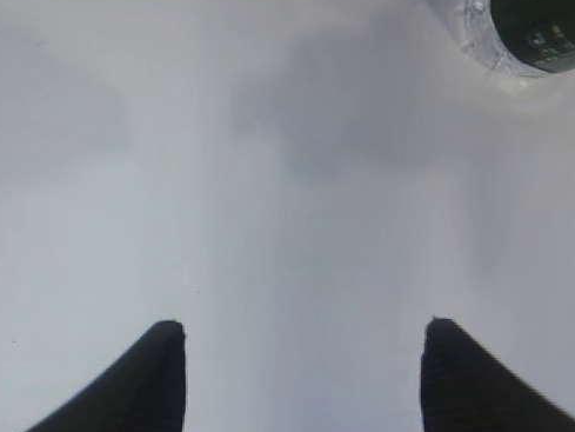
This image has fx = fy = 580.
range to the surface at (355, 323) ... 25.9 centimetres
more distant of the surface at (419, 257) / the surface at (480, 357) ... the surface at (419, 257)
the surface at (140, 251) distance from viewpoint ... 24.0 centimetres
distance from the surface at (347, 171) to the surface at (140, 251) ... 9.4 centimetres
